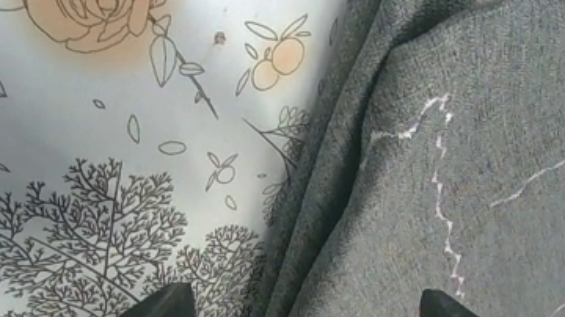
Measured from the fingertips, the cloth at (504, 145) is 12 centimetres away.
